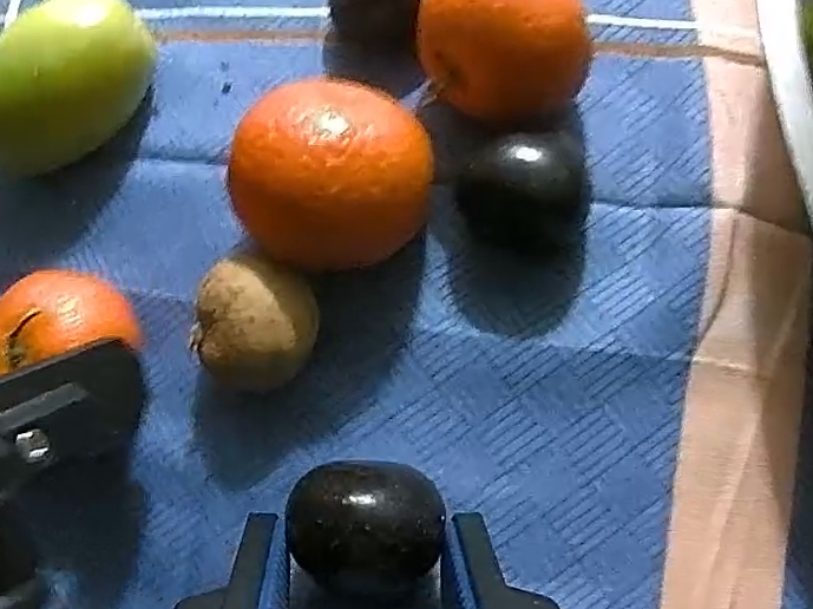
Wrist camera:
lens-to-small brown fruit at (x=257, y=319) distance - 13 centimeters.
